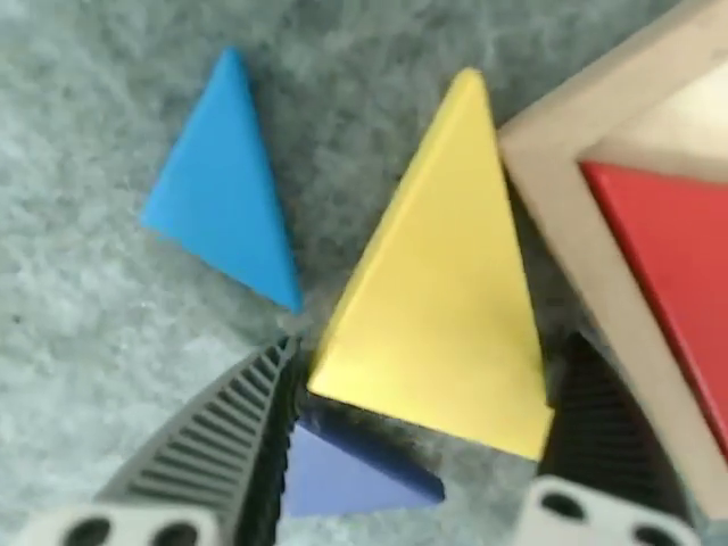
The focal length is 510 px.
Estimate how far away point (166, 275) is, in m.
0.11
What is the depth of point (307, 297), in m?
0.12
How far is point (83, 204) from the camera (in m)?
0.11
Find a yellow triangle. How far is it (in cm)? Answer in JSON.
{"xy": [438, 296], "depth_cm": 10.0}
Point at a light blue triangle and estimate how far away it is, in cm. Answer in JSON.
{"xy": [222, 193], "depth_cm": 9.5}
